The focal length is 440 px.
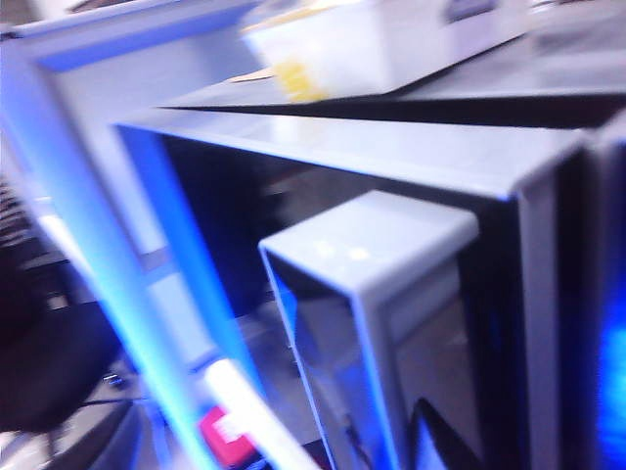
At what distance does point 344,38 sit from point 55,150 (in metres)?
0.440

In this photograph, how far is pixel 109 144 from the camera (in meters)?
0.517

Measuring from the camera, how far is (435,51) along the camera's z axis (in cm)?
17.4

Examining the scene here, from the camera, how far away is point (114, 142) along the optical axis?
52.1cm

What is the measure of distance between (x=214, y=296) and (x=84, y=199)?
20.6 cm

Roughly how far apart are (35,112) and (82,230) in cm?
13.5

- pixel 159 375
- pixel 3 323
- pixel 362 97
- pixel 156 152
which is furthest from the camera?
pixel 3 323

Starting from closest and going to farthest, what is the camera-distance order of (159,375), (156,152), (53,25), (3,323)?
(156,152) < (53,25) < (159,375) < (3,323)

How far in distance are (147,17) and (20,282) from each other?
1245 mm

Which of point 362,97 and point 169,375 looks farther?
point 169,375

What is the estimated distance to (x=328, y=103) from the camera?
18.2 centimetres

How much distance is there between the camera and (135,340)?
1.900 ft

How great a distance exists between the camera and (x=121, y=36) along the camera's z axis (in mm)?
503

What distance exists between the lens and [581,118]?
0.118 m

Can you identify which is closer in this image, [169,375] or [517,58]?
[517,58]

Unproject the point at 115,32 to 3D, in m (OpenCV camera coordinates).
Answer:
(-0.226, -0.223, 0.498)

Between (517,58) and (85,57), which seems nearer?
(517,58)

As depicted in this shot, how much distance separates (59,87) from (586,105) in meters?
0.513

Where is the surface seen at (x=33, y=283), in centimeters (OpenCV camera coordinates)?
(-93.4, 16.4, 146.6)

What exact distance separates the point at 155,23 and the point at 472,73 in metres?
0.469

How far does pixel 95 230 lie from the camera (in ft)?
1.707

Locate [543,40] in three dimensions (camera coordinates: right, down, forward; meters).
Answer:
(0.101, -0.087, 0.201)

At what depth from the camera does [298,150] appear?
0.465 feet
